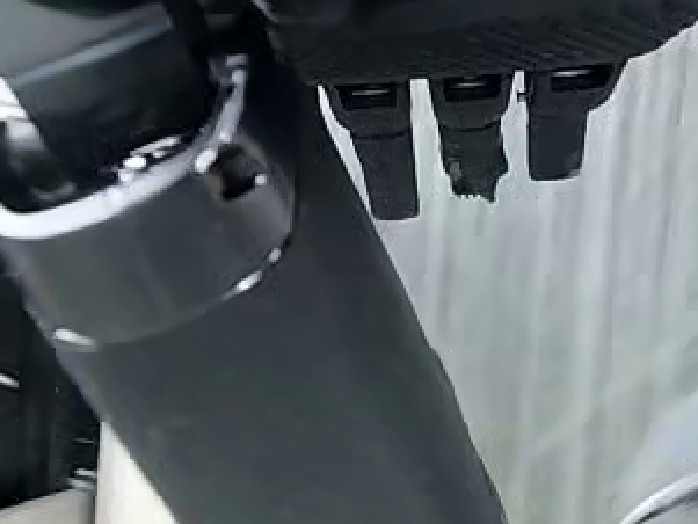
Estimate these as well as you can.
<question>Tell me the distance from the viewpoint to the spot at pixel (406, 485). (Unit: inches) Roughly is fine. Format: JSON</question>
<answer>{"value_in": 3}</answer>
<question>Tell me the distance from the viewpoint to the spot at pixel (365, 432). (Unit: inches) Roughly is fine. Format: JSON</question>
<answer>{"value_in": 3}</answer>
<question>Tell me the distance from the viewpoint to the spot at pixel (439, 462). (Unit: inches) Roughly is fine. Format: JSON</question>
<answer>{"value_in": 3}</answer>
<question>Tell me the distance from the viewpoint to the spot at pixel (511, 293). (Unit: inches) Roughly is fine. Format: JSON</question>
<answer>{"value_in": 28}</answer>
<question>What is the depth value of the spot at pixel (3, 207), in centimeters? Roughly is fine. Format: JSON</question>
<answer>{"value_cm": 6}</answer>
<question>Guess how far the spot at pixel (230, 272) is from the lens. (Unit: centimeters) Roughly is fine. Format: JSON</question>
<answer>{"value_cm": 6}</answer>
